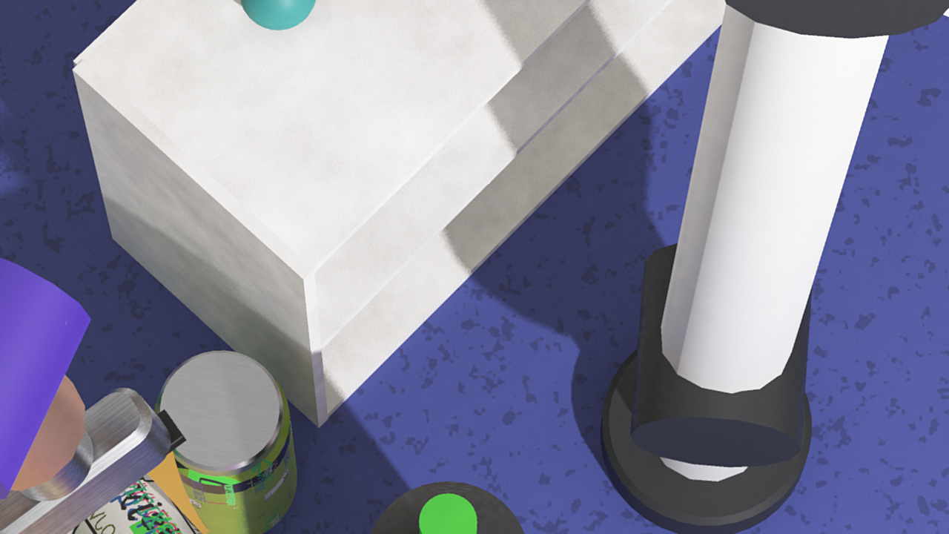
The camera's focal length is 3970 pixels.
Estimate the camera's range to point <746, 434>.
roughly 2.21 m
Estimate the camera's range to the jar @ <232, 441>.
roughly 2.25 m
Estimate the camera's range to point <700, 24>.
roughly 2.49 m
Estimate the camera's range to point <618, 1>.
roughly 2.34 m
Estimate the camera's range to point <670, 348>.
roughly 2.19 m
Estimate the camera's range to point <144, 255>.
roughly 2.41 m
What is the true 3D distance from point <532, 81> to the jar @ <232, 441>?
roughly 0.28 m
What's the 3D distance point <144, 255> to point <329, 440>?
roughly 0.16 m
